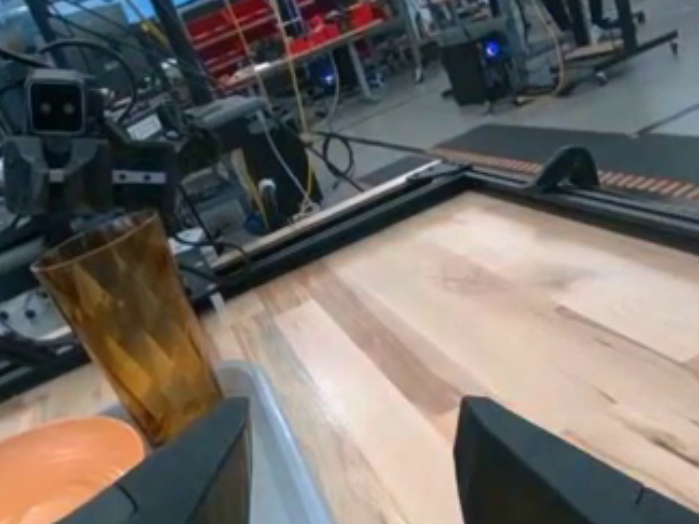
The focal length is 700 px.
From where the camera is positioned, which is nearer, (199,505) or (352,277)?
(199,505)

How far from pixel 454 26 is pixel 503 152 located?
1757 mm

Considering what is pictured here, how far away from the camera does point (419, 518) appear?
35.3 centimetres

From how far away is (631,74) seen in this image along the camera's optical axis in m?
5.211

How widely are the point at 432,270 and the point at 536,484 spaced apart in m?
0.573

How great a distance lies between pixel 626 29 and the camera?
5.384 meters

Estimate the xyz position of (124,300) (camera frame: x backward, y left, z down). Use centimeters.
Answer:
(-44.4, 14.7, 2.5)

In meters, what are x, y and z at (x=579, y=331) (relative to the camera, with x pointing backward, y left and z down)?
(-0.467, -0.148, 0.046)

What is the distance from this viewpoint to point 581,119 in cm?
462.6

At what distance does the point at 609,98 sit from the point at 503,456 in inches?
204.73

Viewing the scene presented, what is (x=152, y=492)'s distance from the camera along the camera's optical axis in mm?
70

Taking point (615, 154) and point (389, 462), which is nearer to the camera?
point (389, 462)

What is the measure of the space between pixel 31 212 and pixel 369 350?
0.910 feet

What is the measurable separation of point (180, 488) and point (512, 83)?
6140 millimetres

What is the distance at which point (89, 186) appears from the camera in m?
0.536

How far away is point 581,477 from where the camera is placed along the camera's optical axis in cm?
7.7

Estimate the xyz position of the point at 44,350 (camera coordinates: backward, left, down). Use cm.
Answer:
(-72.7, 33.2, 9.6)

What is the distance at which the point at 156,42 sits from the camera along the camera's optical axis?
1685 millimetres

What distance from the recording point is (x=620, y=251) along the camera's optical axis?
556 millimetres

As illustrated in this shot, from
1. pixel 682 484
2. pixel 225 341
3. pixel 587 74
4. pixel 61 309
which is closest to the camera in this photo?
pixel 682 484

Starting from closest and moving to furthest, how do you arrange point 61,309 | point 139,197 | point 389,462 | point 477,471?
point 477,471
point 389,462
point 61,309
point 139,197

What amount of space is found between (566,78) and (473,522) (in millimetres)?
5911

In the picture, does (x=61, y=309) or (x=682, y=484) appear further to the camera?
(x=61, y=309)
